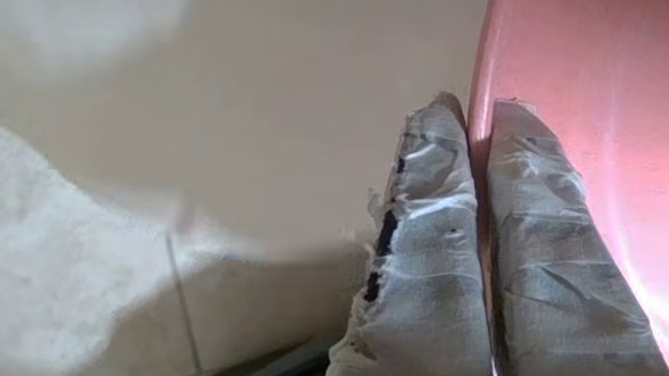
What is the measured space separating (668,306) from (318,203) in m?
0.50

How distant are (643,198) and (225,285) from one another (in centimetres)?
54.0

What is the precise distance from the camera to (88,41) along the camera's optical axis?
626mm

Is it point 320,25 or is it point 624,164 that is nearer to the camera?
point 624,164

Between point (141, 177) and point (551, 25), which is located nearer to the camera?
point (551, 25)

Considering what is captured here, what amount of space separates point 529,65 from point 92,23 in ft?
1.75

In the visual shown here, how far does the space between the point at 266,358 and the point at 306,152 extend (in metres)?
0.18

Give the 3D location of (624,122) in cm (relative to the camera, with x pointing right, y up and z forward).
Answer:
(6.9, 1.6, 16.9)

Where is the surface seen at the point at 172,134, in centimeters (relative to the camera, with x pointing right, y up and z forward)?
(-13.6, 4.7, 64.9)

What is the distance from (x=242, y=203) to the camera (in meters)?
0.67

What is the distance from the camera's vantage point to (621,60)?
0.17 metres

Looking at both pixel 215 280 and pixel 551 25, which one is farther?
pixel 215 280

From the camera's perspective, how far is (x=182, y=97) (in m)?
0.64

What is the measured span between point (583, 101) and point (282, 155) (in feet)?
1.66

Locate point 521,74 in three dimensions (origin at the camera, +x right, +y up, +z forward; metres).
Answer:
(0.040, 0.025, 0.156)

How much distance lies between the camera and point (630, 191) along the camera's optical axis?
0.17 metres

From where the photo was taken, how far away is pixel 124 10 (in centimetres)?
62.0

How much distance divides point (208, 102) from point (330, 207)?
0.459 ft

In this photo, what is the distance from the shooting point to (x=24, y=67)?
627 mm

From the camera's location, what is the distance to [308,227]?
0.68 meters

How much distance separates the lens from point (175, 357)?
0.69 metres
